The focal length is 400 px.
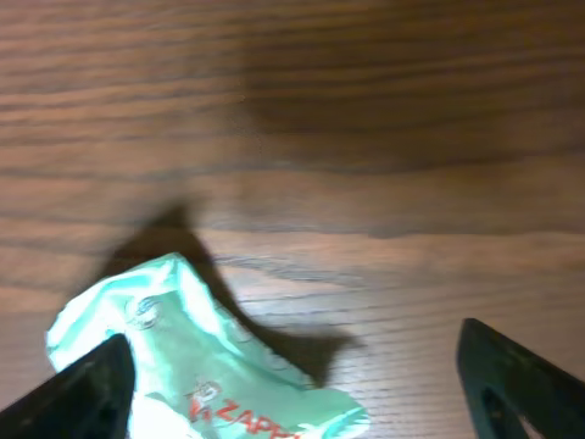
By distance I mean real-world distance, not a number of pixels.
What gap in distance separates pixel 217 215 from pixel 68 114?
7.3cm

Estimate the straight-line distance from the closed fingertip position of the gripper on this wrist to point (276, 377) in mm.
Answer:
67

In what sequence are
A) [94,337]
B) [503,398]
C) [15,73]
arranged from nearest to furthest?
[503,398] < [94,337] < [15,73]

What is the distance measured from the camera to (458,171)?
0.157m

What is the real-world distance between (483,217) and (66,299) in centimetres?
17.7

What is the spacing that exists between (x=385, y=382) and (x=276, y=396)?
5.1 cm

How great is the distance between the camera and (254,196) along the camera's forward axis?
0.526 feet

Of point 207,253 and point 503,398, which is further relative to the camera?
point 207,253

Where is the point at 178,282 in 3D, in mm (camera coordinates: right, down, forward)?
(-42, 23, 146)

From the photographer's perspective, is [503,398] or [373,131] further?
[373,131]

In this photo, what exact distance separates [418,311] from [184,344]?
94 mm

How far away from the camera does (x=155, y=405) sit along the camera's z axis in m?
0.129

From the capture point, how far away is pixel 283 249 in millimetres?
163

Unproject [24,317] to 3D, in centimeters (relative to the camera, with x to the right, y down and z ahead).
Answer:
(-11.6, 4.3, 16.9)

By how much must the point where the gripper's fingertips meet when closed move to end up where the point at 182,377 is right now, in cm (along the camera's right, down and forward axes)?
(-3.7, 2.1, 4.2)

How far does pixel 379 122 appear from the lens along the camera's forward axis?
0.156 metres

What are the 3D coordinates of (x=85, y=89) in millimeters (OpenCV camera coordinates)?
(-83, -52, 157)

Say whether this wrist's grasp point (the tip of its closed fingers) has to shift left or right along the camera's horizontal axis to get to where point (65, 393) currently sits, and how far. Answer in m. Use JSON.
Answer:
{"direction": "left", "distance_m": 0.038}

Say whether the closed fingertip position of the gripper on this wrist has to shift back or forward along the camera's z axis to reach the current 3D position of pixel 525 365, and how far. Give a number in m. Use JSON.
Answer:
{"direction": "back", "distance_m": 0.024}

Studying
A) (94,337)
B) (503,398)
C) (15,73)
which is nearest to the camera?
(503,398)

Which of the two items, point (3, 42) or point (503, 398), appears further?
point (3, 42)

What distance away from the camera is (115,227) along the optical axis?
0.535 ft

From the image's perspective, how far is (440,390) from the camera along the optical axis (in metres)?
0.169

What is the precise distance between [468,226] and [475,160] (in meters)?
0.026

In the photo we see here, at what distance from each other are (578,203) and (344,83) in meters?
0.104

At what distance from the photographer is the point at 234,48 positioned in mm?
154

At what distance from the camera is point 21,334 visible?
0.170 meters
